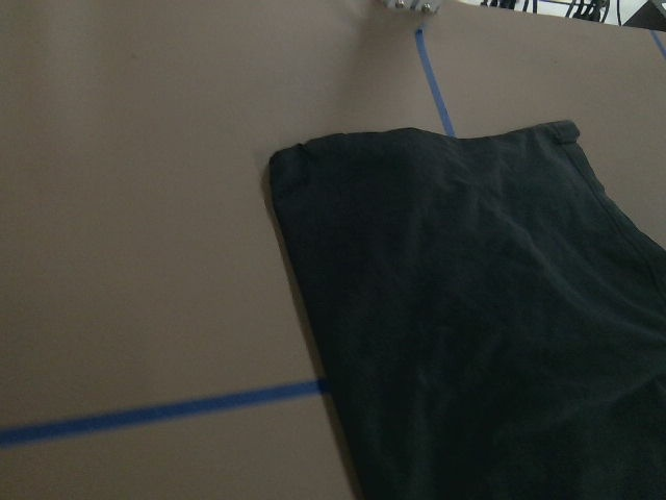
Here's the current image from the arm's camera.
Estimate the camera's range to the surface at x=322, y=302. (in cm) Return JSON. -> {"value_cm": 34.0}
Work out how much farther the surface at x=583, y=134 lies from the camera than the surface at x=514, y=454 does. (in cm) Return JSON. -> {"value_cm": 17.9}
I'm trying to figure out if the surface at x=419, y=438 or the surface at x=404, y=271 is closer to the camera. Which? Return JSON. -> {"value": "surface at x=419, y=438"}
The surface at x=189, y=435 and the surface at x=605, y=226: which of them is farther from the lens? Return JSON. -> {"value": "surface at x=605, y=226"}
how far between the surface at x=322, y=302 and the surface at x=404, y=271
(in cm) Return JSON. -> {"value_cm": 7.4}
